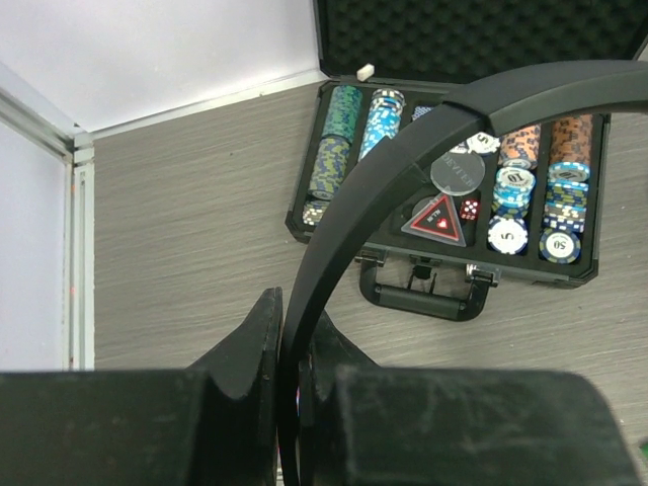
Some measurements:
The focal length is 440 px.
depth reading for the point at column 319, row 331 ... 98 mm
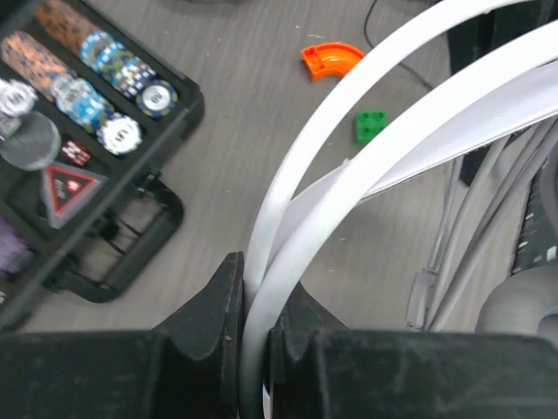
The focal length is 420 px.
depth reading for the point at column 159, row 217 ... 422 mm
